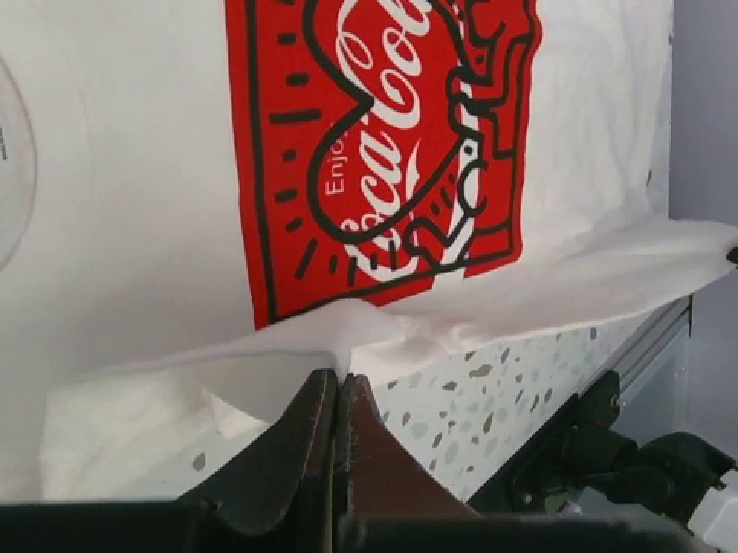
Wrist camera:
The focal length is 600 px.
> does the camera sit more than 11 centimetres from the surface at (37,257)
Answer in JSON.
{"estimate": true}
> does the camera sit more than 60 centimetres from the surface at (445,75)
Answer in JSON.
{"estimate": false}
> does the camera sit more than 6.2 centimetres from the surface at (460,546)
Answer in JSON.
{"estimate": false}
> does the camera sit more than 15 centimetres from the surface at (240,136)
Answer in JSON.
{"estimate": true}
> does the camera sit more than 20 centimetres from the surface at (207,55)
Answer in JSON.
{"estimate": true}
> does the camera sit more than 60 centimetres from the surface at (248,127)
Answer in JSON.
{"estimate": false}
